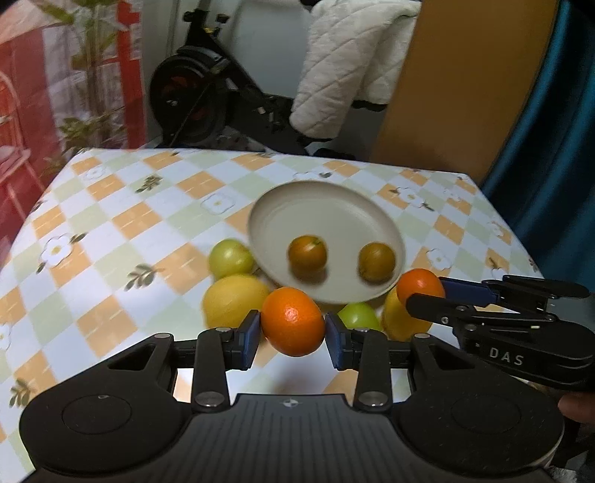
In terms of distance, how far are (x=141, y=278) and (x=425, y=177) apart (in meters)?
0.55

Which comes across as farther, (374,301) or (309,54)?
(309,54)

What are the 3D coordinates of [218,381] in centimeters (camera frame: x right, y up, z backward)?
(-2.0, -3.6, -7.0)

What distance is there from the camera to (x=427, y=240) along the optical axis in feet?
1.28

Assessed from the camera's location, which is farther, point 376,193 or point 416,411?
point 376,193

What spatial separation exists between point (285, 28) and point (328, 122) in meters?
0.68

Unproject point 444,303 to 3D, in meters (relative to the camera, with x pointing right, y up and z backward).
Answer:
(0.105, -0.036, -0.168)

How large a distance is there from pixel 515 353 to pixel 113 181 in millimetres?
512

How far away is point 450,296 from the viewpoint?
210 mm

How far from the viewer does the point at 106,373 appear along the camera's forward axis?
0.203ft

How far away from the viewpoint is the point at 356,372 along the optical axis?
0.25 meters

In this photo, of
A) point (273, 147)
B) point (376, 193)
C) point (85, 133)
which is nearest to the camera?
point (376, 193)

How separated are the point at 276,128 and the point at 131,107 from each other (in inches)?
23.54

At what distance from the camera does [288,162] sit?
470 millimetres

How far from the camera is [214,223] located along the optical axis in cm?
34.6

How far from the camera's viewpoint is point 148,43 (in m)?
0.95

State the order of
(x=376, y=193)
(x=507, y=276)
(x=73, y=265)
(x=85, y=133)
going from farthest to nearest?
1. (x=85, y=133)
2. (x=376, y=193)
3. (x=73, y=265)
4. (x=507, y=276)

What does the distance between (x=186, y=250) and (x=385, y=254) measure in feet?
0.74

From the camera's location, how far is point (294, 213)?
36.8 centimetres

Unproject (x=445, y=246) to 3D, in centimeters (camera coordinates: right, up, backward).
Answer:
(24.1, 0.8, -38.9)

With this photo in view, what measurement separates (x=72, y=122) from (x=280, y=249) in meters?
0.85

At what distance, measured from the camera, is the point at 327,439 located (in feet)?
0.16
